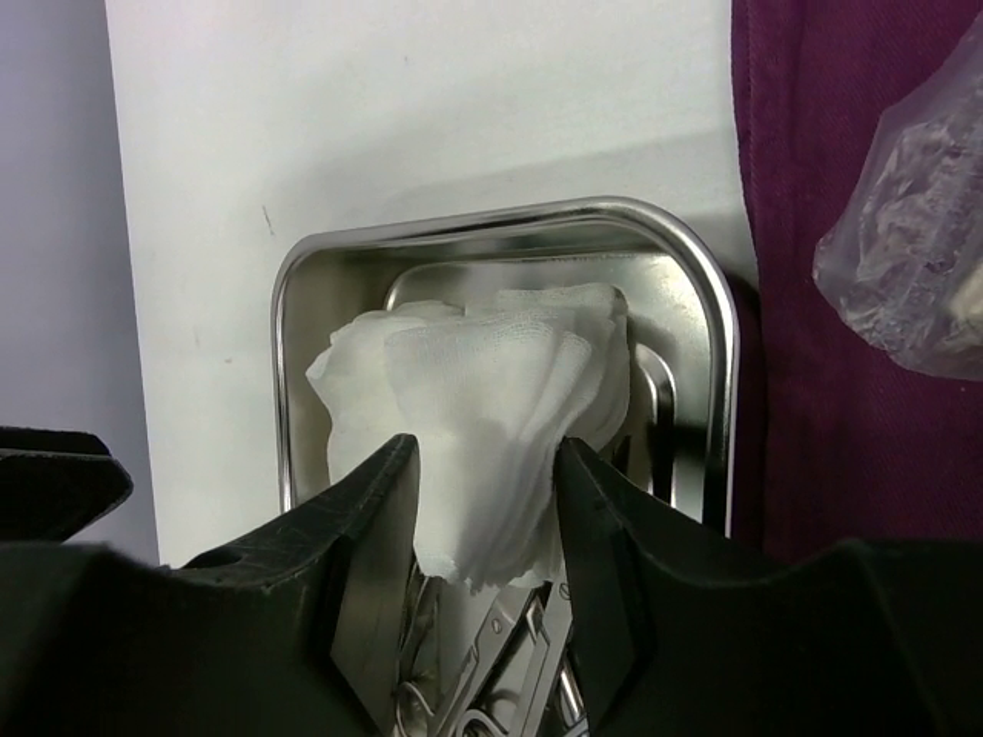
What lateral correction lines the TCP up with the dark purple cloth @ x=876, y=444?
[A] right: 8.3 cm
[B] left: 8.3 cm
Answer:
[A] right: 8.3 cm
How far off is the dark purple cloth @ x=876, y=444 from whoever took this picture?
[A] 6.2 cm
[B] 12.3 cm
[C] 8.7 cm
Answer:
[B] 12.3 cm
